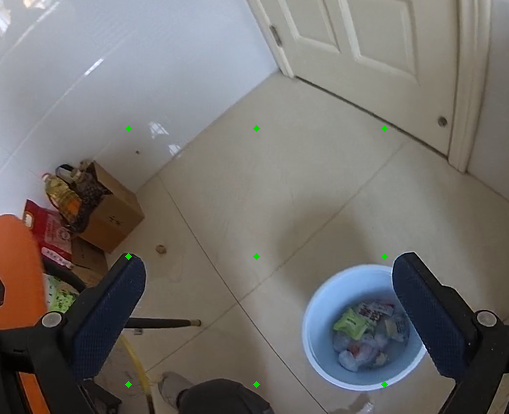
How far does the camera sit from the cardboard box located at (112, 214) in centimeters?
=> 115.2 centimeters.
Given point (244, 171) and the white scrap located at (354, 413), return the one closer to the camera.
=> The white scrap located at (354, 413).
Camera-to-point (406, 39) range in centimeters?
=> 62.3 centimeters.
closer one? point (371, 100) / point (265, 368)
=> Point (265, 368).
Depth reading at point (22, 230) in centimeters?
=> 31.9 centimeters.
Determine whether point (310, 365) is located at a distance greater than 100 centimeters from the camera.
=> No.
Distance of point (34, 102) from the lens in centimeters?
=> 88.0 centimeters.
